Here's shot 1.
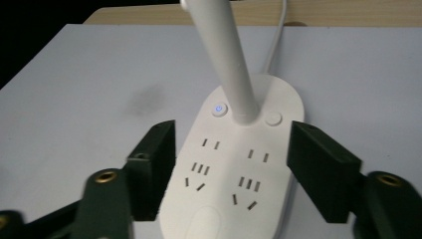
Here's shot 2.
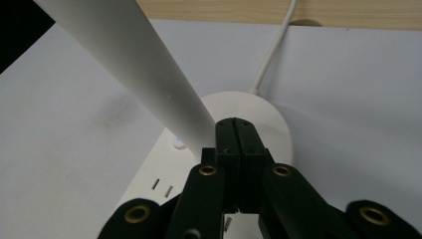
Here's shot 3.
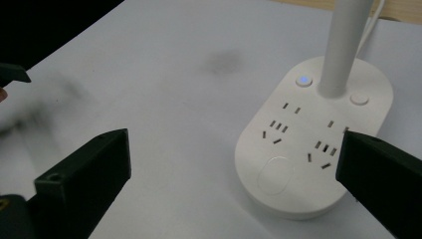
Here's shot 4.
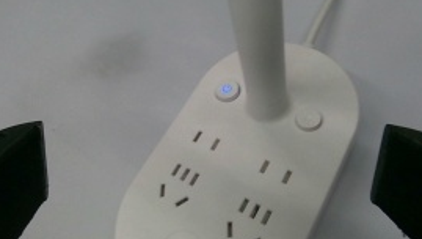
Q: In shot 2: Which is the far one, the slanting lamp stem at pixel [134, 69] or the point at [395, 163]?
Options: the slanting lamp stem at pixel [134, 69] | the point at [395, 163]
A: the point at [395, 163]
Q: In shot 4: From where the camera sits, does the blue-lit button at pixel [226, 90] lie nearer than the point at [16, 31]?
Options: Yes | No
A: Yes
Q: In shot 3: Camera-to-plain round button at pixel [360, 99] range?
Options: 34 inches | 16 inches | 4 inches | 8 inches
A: 8 inches
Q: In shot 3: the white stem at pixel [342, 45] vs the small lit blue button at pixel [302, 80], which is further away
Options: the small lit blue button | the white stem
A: the small lit blue button
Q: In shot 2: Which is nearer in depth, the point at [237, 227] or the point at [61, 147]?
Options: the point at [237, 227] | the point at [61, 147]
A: the point at [237, 227]
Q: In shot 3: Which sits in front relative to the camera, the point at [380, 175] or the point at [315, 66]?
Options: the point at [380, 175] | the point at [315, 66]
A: the point at [380, 175]
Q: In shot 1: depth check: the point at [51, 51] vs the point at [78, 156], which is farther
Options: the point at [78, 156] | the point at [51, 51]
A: the point at [51, 51]
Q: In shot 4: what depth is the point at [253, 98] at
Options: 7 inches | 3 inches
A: 7 inches
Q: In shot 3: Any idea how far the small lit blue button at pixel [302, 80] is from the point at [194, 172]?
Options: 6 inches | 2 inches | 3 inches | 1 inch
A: 6 inches
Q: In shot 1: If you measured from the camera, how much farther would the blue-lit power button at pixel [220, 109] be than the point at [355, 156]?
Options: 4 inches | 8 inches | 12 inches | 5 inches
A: 5 inches
